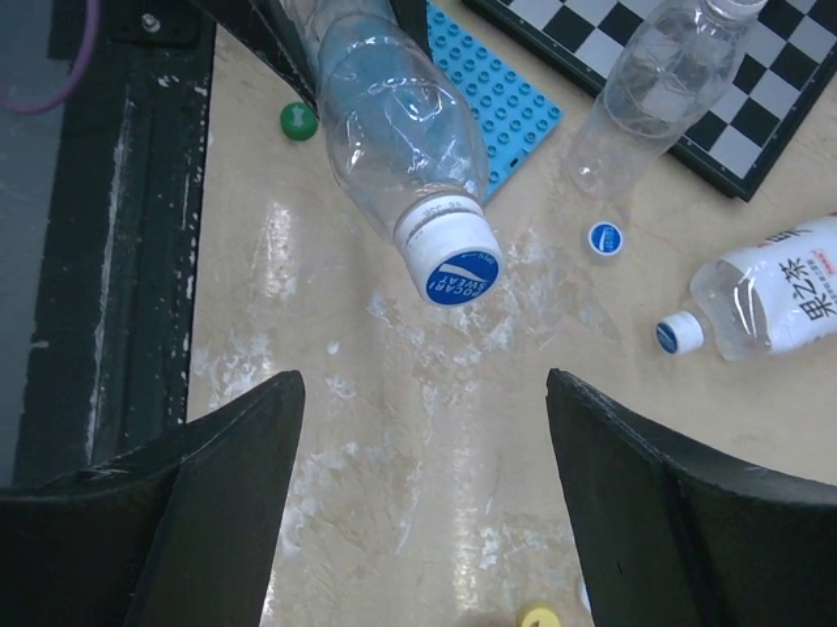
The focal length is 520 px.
Question: Judged from the camera's view, is the sentence 'the blue baseplate is not on the gripper's right' false or true?
Answer: false

Question: Should a hand pushing the blue baseplate toward the gripper rest on its left side, camera's view?
Answer: no

Question: Hand placement for shoving the bottle at (x=765, y=299) toward the gripper: right or left side of it, from the camera's view?
Answer: right

Question: Starting at the bottle at (x=765, y=299) in the picture, which horizontal direction leads toward the green cap at (x=297, y=120), left or right?
Answer: left

Question: Scanning the photo bottom row first and moving up, which gets encountered earlier, the blue baseplate or the bottle at (x=765, y=299)?
Answer: the bottle

